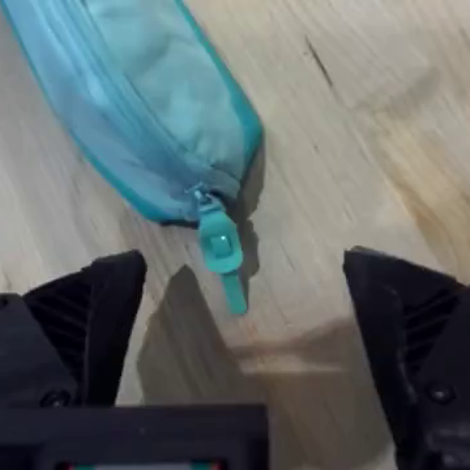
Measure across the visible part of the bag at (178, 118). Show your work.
Physical size ≈ 7.9 cm
Endpoints: (99, 171), (234, 81)
Size in pixels = √((234 - 99)² + (171 - 81)²) = 162 px
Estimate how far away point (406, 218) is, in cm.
22.5
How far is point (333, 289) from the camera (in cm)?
22.9
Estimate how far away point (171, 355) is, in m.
0.243
